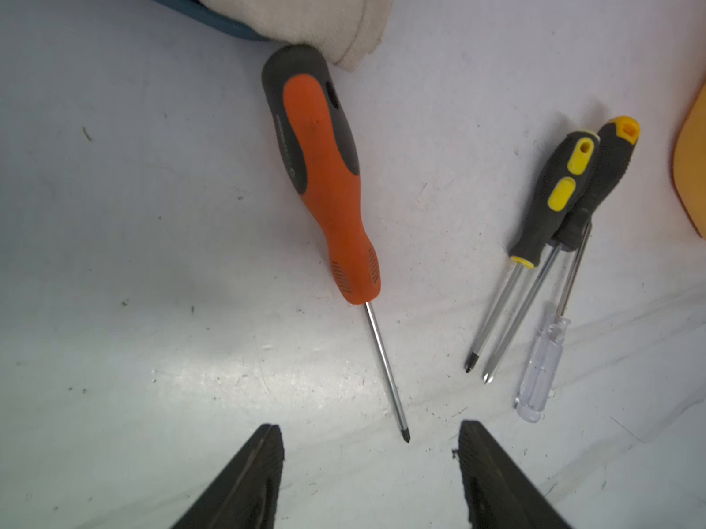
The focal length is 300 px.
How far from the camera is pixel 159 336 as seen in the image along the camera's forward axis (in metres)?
0.128

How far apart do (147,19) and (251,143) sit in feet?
0.165

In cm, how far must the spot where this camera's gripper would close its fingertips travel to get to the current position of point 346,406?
7.6

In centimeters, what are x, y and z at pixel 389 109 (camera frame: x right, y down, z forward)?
(1.9, -7.2, 14.7)

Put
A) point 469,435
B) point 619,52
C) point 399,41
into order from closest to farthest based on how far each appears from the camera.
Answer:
point 469,435, point 399,41, point 619,52

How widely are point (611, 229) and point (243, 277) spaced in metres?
0.270

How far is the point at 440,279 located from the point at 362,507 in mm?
141

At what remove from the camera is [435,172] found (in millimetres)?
163

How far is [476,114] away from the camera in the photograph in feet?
0.545

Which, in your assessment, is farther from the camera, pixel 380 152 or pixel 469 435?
pixel 380 152

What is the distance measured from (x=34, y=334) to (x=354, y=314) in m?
0.129

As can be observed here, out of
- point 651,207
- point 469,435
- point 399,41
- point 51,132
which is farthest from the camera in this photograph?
point 651,207

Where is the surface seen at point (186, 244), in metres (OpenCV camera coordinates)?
(-0.069, -0.008, 0.126)

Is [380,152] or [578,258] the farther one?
[578,258]

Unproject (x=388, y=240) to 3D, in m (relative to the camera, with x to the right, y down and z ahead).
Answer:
(0.019, -0.012, 0.159)

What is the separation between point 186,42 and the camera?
114 millimetres

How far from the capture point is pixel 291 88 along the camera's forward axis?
0.105 m

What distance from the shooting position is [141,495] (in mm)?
136

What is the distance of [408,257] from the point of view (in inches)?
6.51

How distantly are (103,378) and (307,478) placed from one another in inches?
4.39

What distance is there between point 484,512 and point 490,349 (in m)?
0.146

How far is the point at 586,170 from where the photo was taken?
17.1 centimetres

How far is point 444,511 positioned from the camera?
0.064m

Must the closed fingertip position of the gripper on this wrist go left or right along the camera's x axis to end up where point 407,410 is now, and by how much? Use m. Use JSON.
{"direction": "right", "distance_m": 0.031}

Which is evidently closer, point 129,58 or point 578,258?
point 129,58

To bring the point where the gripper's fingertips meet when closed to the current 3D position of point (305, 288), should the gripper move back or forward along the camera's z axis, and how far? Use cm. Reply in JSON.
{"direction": "forward", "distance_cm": 5.2}

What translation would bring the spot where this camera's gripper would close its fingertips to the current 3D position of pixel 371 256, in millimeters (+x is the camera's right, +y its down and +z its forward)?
(6, -54, 41)
